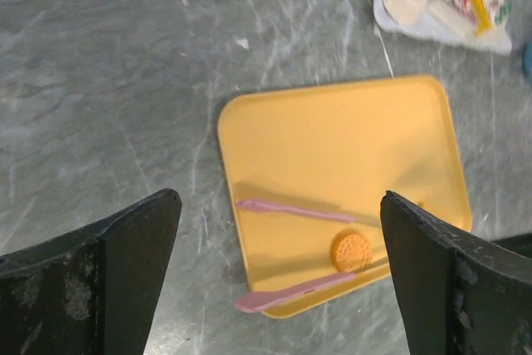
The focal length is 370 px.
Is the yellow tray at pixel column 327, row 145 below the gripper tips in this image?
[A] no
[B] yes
A
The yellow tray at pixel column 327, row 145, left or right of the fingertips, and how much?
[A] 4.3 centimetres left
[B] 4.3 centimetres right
B
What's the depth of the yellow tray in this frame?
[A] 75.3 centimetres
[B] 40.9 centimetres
B
